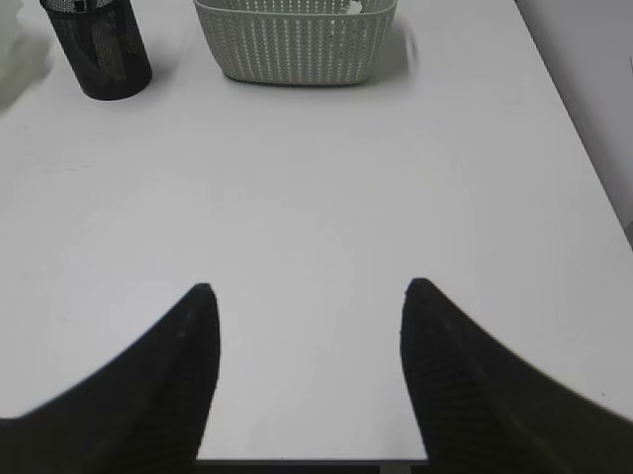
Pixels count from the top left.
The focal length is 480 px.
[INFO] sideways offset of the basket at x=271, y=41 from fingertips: Left by 0.03 meters
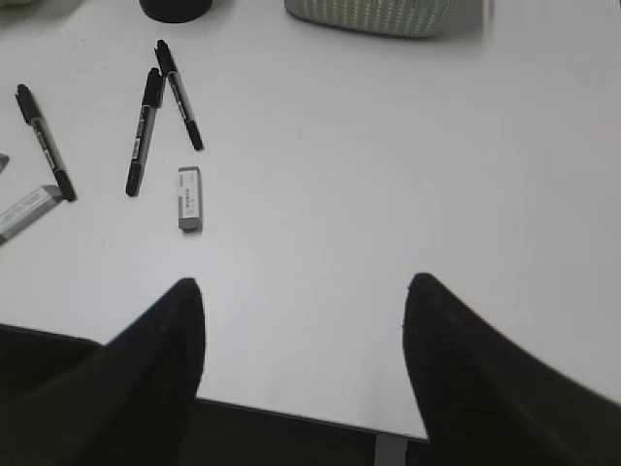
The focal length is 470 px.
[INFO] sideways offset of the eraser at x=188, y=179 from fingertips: Left by 0.09 meters
